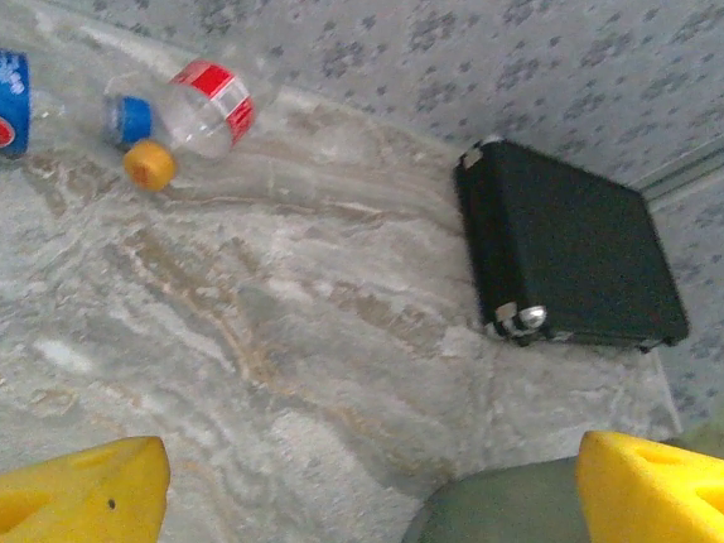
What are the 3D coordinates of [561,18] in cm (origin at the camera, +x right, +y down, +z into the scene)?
(18.4, -23.3, 45.3)

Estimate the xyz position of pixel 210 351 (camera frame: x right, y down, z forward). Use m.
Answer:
(-0.103, 0.054, 0.333)

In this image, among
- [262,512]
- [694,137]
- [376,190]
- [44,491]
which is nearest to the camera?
[44,491]

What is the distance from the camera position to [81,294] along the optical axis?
30.3 centimetres

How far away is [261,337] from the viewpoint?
1.173 ft

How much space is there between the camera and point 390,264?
17.79 inches

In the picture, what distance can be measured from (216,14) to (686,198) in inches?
26.88

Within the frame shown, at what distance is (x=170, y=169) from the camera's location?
0.322 m

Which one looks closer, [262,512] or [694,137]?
[262,512]

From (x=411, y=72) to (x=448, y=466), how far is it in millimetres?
371

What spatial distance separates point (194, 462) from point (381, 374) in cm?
15.9

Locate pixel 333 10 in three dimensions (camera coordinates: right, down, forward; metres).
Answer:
(-0.024, -0.221, 0.419)

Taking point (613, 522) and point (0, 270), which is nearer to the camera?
point (613, 522)

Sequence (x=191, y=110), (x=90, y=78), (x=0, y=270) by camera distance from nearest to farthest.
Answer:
(x=0, y=270), (x=191, y=110), (x=90, y=78)

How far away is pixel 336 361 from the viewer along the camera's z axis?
15.10 inches

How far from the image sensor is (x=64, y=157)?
32.9 centimetres

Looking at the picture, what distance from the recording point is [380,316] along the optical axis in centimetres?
42.3

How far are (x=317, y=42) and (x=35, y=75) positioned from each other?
226mm

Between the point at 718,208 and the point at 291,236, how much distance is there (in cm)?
62.5

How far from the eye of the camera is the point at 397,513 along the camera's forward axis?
14.32 inches

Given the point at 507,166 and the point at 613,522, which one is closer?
the point at 613,522

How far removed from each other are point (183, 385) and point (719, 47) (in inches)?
23.79

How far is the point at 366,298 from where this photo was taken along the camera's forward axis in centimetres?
42.3
